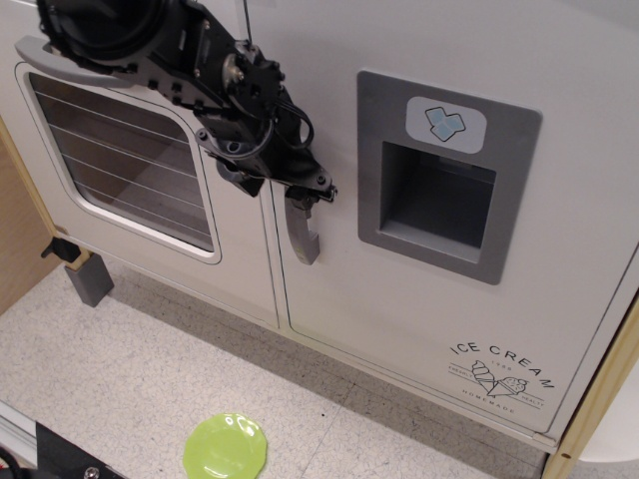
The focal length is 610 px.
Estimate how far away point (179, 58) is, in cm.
26.1
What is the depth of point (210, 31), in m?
0.270
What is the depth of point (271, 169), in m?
0.389
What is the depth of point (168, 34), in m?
0.228
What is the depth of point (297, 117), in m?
0.396
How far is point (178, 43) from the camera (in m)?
0.258
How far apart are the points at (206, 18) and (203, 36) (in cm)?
0.8
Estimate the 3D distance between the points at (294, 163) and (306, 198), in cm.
2.5
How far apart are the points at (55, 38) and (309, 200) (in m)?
0.203
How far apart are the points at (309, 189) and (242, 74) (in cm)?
12.0
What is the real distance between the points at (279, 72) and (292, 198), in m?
0.092
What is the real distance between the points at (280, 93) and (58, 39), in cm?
14.4
